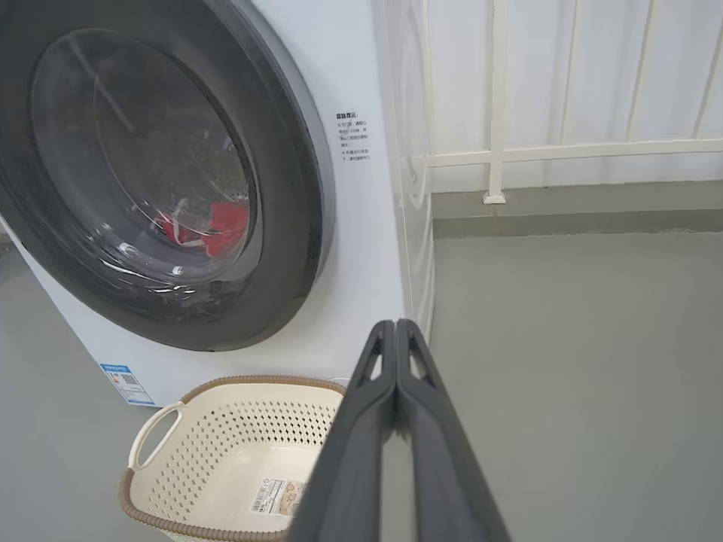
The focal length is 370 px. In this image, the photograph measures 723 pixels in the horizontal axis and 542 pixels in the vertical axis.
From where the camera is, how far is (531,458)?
55.0 centimetres

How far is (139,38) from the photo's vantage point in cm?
37.9

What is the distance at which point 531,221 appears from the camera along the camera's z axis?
3.938 feet

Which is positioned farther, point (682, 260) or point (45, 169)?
point (682, 260)

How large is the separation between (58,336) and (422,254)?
1.135 m

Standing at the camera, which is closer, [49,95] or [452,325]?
[49,95]

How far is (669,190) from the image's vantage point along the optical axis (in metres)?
1.211

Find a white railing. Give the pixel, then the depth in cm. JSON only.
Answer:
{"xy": [639, 146], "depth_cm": 115.0}

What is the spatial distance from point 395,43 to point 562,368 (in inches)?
25.09

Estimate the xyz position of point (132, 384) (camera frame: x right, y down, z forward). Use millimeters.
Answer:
(-450, 223, 729)

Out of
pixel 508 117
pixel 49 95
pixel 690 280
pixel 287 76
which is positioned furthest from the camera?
pixel 508 117

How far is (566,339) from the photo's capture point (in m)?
0.770

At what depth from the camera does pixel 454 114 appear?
1313 mm

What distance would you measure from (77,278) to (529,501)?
0.730m

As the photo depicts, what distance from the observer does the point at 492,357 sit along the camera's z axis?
0.758m

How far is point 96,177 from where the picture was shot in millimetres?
572

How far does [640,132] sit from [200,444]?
1.491m

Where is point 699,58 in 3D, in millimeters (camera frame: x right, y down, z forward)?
(982, -624, 1026)
